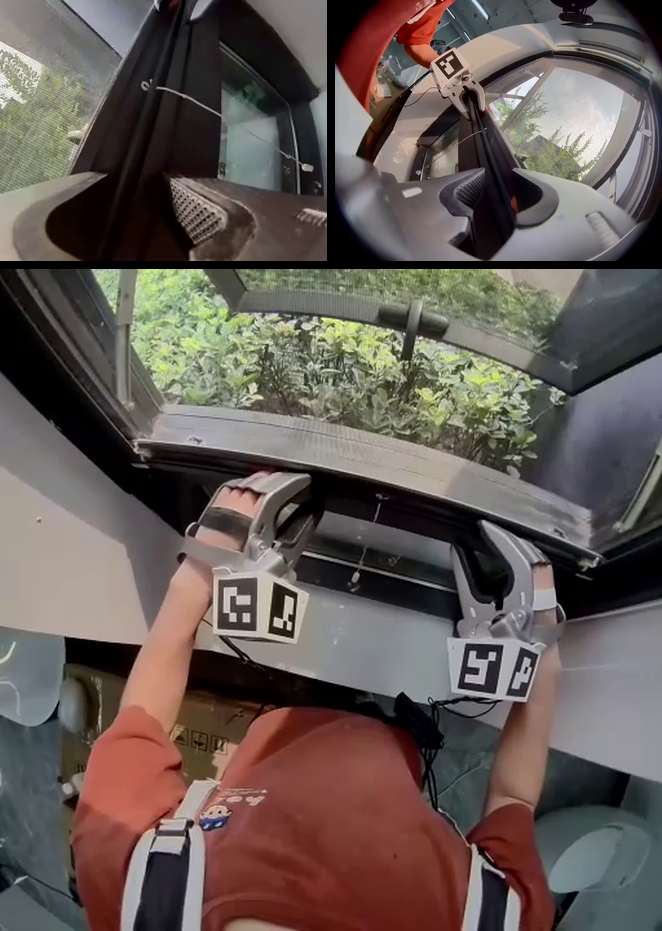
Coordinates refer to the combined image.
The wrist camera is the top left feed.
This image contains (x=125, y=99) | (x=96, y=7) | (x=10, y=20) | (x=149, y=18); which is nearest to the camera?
(x=125, y=99)

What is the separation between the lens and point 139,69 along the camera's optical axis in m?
0.121

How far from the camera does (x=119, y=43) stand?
50.5cm

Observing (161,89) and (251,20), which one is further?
(251,20)

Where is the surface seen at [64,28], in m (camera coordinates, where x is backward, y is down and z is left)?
(-0.385, -0.322, 0.318)

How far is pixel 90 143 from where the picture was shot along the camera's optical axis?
0.332ft

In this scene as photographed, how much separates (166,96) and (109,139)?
0.057 meters

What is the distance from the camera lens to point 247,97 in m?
0.679

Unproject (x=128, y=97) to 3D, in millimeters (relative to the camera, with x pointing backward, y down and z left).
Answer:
(-115, -24, 26)

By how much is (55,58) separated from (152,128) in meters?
0.458

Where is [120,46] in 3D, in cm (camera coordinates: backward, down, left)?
(-51.2, -30.9, 15.6)

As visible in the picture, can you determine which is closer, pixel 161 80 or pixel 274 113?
pixel 161 80

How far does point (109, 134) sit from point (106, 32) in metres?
0.513

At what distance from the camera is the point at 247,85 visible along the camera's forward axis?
614 mm

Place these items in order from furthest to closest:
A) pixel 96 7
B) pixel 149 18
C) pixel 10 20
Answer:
pixel 96 7 > pixel 10 20 > pixel 149 18

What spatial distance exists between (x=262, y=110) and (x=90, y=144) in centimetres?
85.1

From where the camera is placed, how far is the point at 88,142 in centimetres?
10.1

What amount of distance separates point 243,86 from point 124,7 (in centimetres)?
54.6

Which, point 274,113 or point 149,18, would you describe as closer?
point 149,18

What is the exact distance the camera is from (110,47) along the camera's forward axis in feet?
1.601

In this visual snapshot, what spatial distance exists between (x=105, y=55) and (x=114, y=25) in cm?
11.5

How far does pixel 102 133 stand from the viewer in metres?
0.105

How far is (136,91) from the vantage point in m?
0.118
